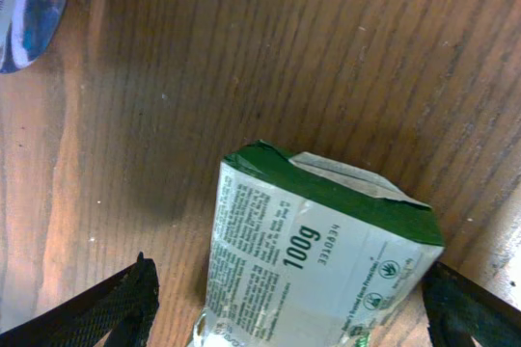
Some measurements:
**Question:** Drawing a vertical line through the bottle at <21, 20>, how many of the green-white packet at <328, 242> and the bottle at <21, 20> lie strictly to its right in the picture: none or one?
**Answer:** One

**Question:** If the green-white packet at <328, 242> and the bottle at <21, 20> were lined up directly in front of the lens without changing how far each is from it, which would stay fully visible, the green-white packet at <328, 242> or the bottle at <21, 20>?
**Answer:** The green-white packet

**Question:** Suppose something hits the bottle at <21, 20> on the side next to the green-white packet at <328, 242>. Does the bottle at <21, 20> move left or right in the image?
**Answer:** Left

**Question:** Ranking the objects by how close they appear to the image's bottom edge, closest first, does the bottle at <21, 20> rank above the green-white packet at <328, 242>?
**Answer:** No

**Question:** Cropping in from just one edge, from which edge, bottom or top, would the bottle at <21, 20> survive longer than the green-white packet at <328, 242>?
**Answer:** Bottom

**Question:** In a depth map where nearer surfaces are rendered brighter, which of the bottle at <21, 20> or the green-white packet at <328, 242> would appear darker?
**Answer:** The bottle

